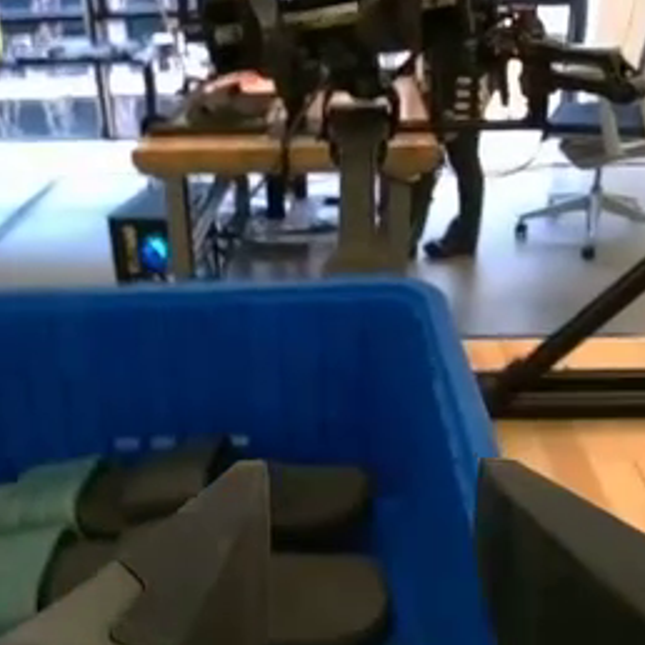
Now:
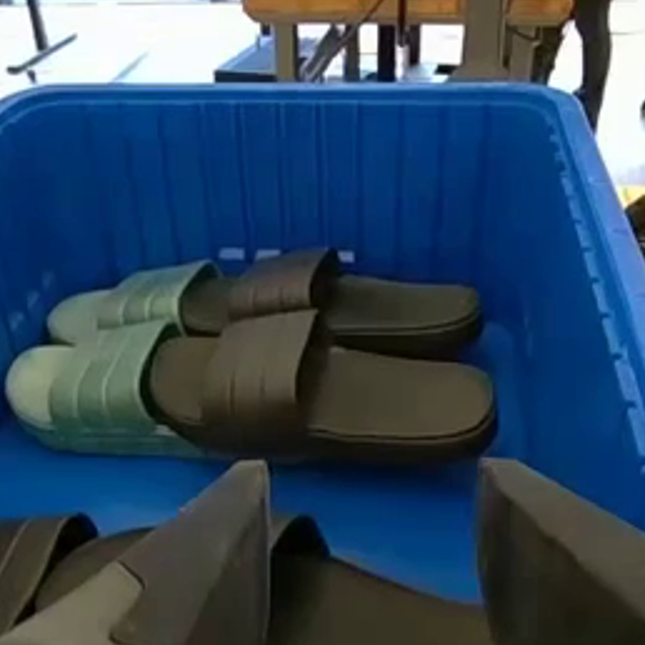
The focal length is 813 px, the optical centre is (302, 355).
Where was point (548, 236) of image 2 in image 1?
[427, 426]
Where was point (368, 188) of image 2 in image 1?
[258, 378]
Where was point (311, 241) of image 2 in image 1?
[204, 428]
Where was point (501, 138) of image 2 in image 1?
[378, 329]
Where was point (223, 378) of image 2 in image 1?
hidden
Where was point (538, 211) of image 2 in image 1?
[417, 397]
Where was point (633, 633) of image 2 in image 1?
on the gripper
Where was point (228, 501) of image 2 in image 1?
on the gripper
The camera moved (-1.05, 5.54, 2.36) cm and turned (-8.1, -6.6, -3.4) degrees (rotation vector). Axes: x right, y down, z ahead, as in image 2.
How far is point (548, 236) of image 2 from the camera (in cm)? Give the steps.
In image 1: (427, 426)
Lens distortion: small
Without the rotation = (427, 426) rotated by (8.1, 6.6, 3.4) degrees = (523, 321)
Disparity in y = 321 - 236 = 85 px
Pixels from centre = 321 - 355 = -34 px
Depth = (focal length * move down - pixels from centre * move ahead) / disparity = (813 * 5.54 - (-34) * 2.36) / 85 = (4504.02 - (-80.24)) / 85 = 4584.26 / 85 = 53.9 cm
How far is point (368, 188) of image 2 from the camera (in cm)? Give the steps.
In image 1: (258, 378)
Lens distortion: small
Without the rotation = (258, 378) rotated by (8.1, 6.6, 3.4) degrees = (354, 263)
Disparity in y = 263 - 188 = 75 px
Pixels from centre = 263 - 355 = -92 px
Depth = (focal length * move down - pixels from centre * move ahead) / disparity = (813 * 5.54 - (-92) * 2.36) / 75 = (4504.02 - (-217.12)) / 75 = 4721.14 / 75 = 62.9 cm
